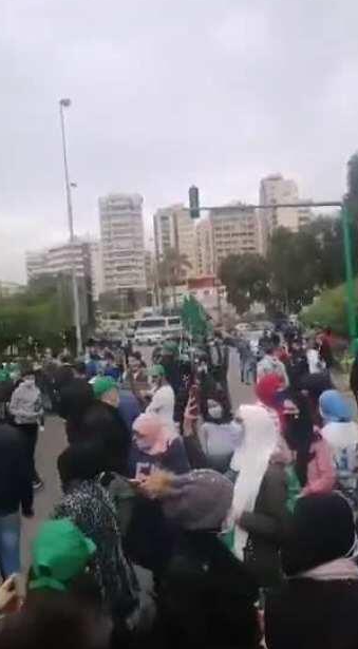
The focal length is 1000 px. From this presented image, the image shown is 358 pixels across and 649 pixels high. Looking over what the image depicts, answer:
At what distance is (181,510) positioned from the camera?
13.1 feet

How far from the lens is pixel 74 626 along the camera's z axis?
2.75 metres

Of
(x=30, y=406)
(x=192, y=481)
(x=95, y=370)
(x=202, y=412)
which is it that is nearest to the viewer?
(x=192, y=481)

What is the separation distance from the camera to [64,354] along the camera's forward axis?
30.9 meters

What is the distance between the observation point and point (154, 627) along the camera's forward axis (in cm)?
351

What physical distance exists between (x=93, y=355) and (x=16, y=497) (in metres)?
18.6

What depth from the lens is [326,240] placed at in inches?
2740

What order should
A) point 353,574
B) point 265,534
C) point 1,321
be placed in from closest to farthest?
1. point 353,574
2. point 265,534
3. point 1,321

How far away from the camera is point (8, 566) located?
6.43 meters

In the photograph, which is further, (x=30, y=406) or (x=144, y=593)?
(x=30, y=406)

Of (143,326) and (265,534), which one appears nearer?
(265,534)

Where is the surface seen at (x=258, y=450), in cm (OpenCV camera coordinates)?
(46, 72, 577)

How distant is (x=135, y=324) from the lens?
223ft

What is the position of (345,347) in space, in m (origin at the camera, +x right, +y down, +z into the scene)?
(5.13, 0.71, 30.85)

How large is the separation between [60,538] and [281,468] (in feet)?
7.98

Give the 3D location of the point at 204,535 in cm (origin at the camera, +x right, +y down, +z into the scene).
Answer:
(10, 81, 384)

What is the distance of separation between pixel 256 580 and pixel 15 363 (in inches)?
777

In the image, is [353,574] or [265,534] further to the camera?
[265,534]

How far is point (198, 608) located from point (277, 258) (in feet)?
242

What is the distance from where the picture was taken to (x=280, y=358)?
18858 mm

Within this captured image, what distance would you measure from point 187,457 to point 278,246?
70.2 m

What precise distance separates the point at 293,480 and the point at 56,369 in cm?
1145

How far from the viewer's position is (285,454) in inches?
236
